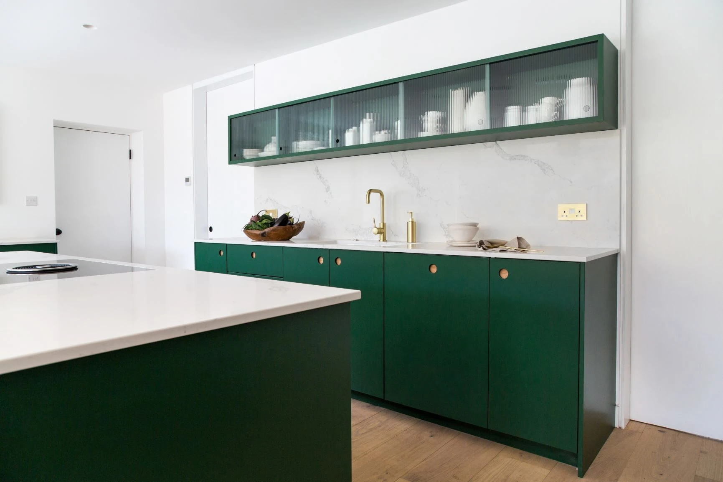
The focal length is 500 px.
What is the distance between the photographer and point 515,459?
212 centimetres

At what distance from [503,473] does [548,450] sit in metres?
0.26

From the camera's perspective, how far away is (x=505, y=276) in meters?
2.14

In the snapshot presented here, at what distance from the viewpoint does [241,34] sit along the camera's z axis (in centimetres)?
354

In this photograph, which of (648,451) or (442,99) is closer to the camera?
(648,451)

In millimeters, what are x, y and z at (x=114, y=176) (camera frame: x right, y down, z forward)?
(-2576, -674, 5238)

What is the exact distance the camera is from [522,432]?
84.0 inches

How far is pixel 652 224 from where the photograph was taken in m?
2.40

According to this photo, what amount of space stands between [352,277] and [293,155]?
3.81 feet

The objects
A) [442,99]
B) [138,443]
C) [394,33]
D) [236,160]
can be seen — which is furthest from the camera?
[236,160]

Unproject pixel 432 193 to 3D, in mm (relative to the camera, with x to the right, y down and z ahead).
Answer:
(432, -287, 3039)

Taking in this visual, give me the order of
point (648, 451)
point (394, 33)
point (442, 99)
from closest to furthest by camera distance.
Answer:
point (648, 451), point (442, 99), point (394, 33)

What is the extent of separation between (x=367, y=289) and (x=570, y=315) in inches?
41.1

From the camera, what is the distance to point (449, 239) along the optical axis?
2.83m

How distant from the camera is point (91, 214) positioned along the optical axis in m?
5.07

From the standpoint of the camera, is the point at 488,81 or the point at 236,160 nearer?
the point at 488,81

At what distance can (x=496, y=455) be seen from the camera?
2.15 meters

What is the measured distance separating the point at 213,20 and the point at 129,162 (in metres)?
2.63

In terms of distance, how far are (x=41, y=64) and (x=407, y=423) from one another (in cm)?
425

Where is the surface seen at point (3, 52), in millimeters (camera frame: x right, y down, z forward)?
(-2828, -1493, 3965)

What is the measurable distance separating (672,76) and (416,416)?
6.68ft

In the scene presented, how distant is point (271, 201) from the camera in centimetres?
403

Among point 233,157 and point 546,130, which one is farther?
point 233,157
